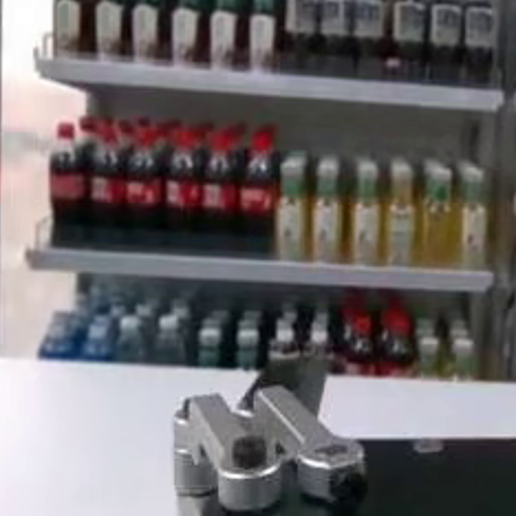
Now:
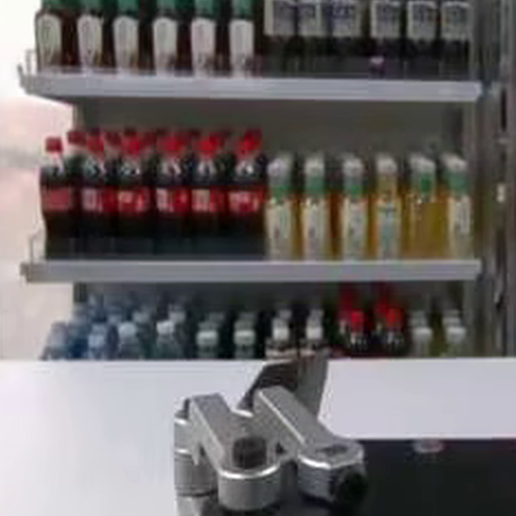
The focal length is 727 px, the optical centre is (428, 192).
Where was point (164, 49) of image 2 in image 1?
[182, 40]
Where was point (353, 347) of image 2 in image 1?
[358, 353]
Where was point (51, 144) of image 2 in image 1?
[63, 129]
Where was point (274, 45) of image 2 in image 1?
[294, 42]
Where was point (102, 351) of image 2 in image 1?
[103, 343]
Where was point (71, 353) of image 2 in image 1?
[72, 344]
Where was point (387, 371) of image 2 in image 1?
[401, 390]
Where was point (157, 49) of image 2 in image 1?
[176, 40]
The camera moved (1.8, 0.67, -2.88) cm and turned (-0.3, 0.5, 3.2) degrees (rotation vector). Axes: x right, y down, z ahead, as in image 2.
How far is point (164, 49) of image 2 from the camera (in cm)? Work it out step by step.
Same point in image 1: (182, 40)
Lens distortion: small
Without the rotation = (182, 40) rotated by (0.3, -0.5, -3.2) degrees = (166, 50)
Shift in x = 166 - 164 = 2 px, too small to triangulate
Depth by eye ≈ 140.0 cm
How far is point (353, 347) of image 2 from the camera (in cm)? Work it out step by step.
Same point in image 1: (358, 353)
Lens distortion: small
Without the rotation = (358, 353) rotated by (0.3, -0.5, -3.2) degrees = (361, 353)
Shift in x = 361 - 353 = 8 px, too small to triangulate
Depth by eye ≈ 146.6 cm
